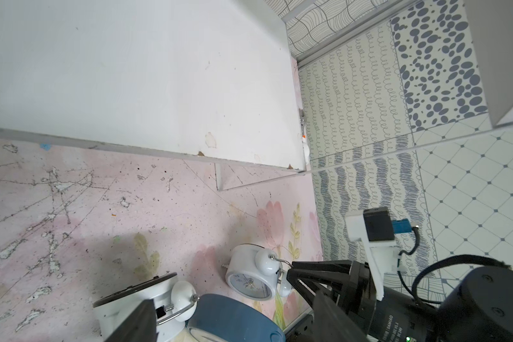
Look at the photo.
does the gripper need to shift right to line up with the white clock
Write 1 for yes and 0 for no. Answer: 1
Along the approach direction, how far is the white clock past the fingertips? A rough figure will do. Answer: 169 mm
